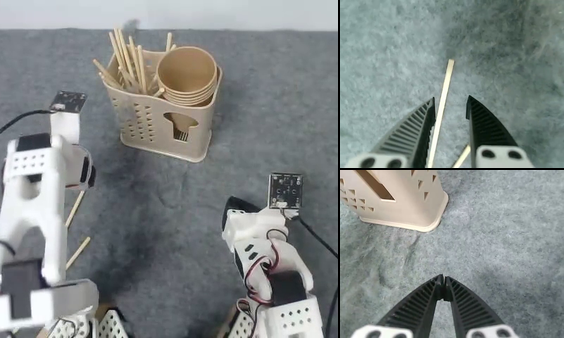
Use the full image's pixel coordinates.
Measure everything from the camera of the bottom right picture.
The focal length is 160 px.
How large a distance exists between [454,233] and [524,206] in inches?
3.62

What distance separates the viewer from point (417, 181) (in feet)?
0.539

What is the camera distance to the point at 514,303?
15.4cm

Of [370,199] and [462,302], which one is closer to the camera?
[462,302]

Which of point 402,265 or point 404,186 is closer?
point 404,186

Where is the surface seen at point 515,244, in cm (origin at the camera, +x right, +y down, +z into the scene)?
(6.8, -1.1, 17.9)

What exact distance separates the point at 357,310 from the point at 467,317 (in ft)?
0.539

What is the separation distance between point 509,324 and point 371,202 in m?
0.201

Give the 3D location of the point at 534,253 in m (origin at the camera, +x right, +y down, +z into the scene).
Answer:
(0.084, -0.001, 0.170)

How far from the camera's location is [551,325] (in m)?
0.139

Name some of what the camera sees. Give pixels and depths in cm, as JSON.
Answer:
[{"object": "basket", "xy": [406, 201], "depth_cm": 17.0}]

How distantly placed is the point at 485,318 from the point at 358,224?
0.839ft

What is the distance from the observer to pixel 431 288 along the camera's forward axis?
11.4 centimetres

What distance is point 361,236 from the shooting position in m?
0.241

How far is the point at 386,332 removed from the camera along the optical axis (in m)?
0.071

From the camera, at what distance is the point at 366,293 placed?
0.197 meters

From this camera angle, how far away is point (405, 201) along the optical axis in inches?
6.67

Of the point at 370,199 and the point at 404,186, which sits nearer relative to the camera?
the point at 404,186
